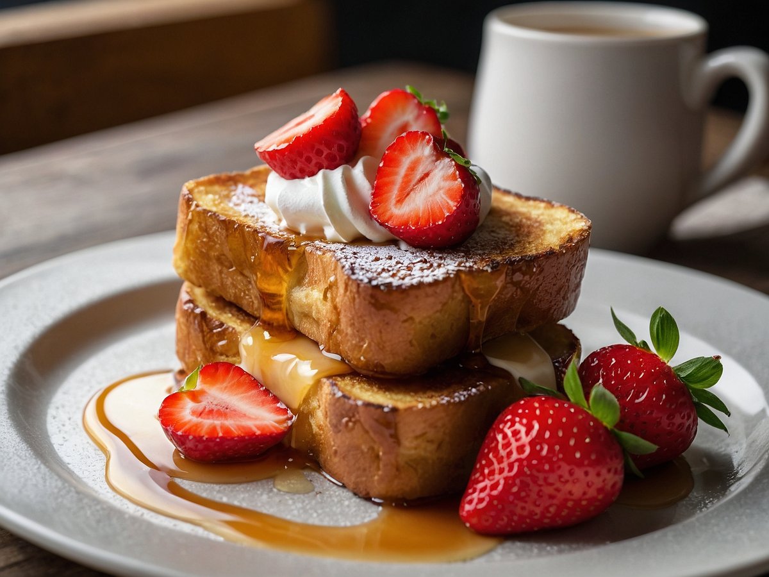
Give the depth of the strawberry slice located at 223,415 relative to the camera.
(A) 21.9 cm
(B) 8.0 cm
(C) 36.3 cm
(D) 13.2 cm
C

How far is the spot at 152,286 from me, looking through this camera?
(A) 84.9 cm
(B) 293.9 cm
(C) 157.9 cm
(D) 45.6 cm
D

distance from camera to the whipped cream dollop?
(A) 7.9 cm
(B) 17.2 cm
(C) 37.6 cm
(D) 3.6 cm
C

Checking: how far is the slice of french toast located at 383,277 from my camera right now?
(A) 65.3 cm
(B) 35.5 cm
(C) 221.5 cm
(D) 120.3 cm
B

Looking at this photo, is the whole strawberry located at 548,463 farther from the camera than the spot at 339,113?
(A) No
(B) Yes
A

